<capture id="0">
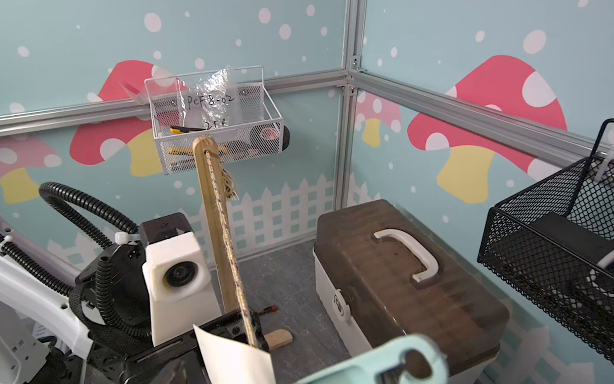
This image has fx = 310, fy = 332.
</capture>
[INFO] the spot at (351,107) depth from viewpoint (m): 0.839
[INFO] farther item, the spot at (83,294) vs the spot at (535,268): spot at (535,268)
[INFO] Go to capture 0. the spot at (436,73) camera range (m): 0.609
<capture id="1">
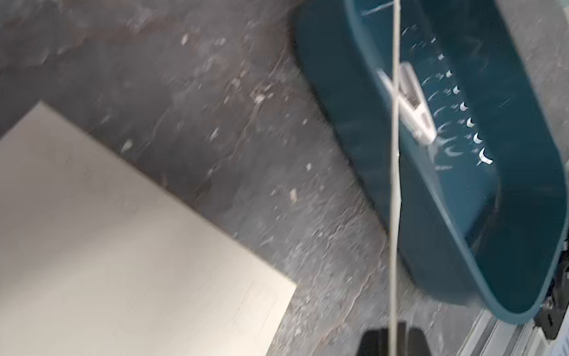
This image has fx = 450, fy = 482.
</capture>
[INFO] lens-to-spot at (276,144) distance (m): 0.257
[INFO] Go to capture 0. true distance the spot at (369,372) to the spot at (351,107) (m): 0.801
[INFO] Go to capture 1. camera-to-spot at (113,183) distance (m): 0.212
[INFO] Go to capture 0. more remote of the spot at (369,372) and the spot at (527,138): spot at (527,138)
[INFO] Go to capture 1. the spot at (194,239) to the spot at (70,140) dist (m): 0.065
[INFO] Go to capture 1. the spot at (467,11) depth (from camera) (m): 0.326
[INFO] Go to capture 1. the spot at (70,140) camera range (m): 0.205
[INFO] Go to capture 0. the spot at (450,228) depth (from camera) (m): 0.643
